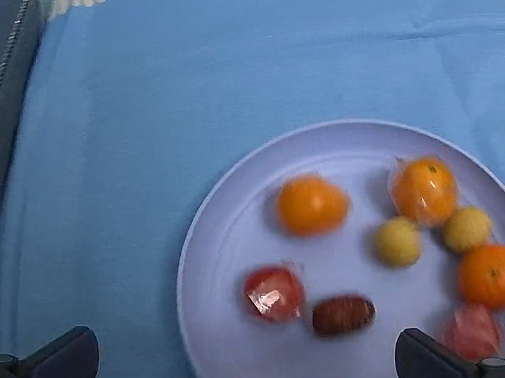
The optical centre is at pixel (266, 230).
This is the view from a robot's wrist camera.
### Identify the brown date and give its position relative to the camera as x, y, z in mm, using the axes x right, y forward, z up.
(46, 223, -47)

